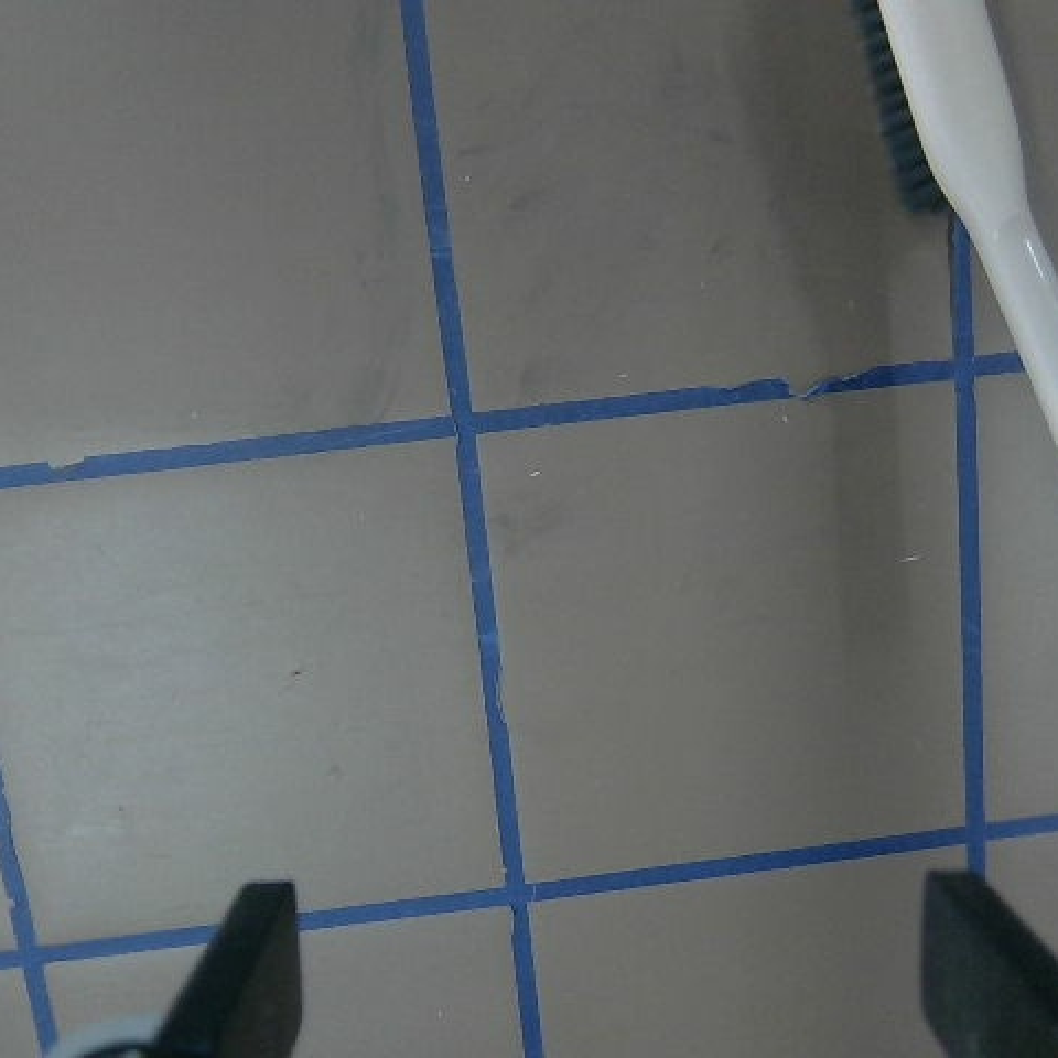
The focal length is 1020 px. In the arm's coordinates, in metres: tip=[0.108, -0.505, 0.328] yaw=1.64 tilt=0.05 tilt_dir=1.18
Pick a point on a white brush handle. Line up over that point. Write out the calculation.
White brush handle: at (944, 38)
Where the gripper would land: (525, 571)
Offset right in the picture ≈ 0.169 m
Offset up in the picture ≈ 0.222 m
Picture right, in the arm's axes = (cos(yaw), sin(yaw)) = (cos(1.64), sin(1.64)) = (-0.069, 0.998)
Picture up, in the arm's axes = (-sin(yaw), cos(yaw)) = (-0.998, -0.069)
Move = offset right × picture right + offset up × picture up = 0.169 × (-0.069, 0.998) + 0.222 × (-0.998, -0.069) = (-0.233, 0.153) m
New position = tip + move = (0.108, -0.505) + (-0.233, 0.153) = (-0.125, -0.352) m
Length of the move = √((-0.233)² + 0.153²) = 0.279 m
Lined up to begin with (within 0.02 m)? 0.279 ≥ 0.02, so no
